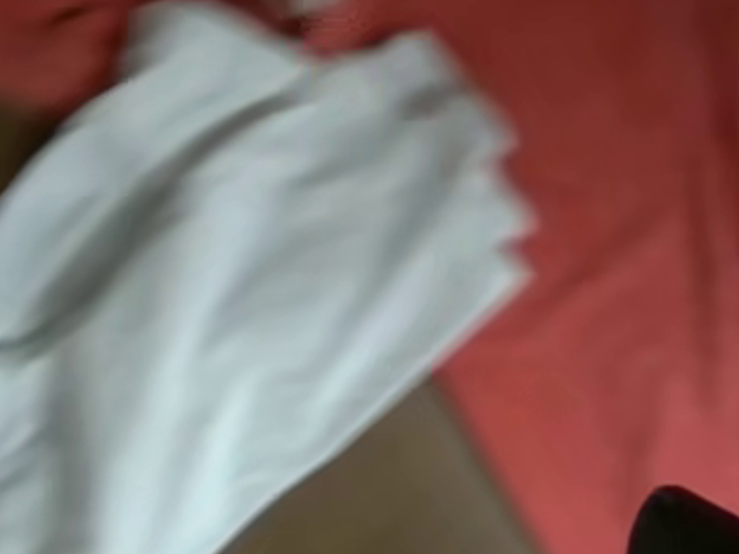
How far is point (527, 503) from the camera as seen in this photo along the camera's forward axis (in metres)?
0.360

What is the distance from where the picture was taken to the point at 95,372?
28.9cm

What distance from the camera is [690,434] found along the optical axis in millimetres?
372

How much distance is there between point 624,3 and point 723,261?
0.124m

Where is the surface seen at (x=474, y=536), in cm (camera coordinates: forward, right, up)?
(35.8, 4.6, -11.6)

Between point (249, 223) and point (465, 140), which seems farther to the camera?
point (465, 140)

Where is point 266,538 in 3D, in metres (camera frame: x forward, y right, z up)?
(0.338, -0.046, -0.114)

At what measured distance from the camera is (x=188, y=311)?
0.970ft

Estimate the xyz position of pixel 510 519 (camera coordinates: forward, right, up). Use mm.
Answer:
(361, 62, -109)

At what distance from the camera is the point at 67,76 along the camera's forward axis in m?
0.286

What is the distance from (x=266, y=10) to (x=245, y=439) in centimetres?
17.3

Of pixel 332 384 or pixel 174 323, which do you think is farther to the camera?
pixel 332 384

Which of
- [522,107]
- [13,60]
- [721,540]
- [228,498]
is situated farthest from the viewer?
[522,107]

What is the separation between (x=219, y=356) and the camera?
304 millimetres

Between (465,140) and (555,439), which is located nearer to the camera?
(465,140)

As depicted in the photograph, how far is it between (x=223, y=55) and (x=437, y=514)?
0.219 m

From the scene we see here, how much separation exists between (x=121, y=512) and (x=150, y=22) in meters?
0.192

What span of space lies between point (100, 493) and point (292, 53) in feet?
0.621

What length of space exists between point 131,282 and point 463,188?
0.457 feet

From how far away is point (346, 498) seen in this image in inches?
13.56

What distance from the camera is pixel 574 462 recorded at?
14.25 inches

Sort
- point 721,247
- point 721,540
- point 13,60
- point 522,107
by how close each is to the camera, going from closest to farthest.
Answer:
point 721,540 < point 13,60 < point 522,107 < point 721,247

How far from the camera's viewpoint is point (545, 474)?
36.0 cm
